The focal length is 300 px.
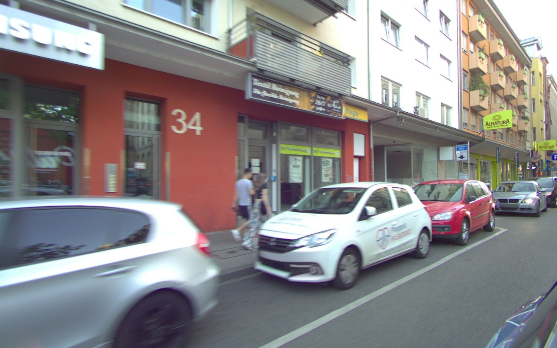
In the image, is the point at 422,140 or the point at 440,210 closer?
the point at 440,210

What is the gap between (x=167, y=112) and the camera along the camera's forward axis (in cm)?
712

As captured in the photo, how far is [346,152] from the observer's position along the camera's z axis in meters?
11.9

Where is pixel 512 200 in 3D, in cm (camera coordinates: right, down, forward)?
(926, 100, 1200)

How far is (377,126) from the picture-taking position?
13910 mm

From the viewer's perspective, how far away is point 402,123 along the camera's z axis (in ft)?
48.4

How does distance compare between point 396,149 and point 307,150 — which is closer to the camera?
point 307,150

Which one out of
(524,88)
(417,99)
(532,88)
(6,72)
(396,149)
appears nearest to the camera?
(6,72)

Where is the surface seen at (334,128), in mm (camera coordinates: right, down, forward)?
(2169, -1706, 11706)

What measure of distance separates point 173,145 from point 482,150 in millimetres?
24988

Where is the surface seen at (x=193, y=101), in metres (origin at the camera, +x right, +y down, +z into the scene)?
(-2.15, -1.76, 7.57)

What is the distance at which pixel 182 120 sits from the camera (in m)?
7.37

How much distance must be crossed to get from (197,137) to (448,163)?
20.2 m

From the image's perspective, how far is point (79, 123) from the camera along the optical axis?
20.9 feet

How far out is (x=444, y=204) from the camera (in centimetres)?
741

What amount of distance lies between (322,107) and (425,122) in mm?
8003

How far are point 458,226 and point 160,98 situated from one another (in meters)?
7.48

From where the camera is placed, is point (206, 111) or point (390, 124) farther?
point (390, 124)

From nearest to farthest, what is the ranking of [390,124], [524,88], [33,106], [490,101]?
1. [33,106]
2. [390,124]
3. [490,101]
4. [524,88]

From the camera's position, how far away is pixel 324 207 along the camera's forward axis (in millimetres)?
5190

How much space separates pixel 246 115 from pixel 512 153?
30099mm

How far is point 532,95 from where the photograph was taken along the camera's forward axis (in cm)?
4019

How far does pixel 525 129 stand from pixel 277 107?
39.2 meters
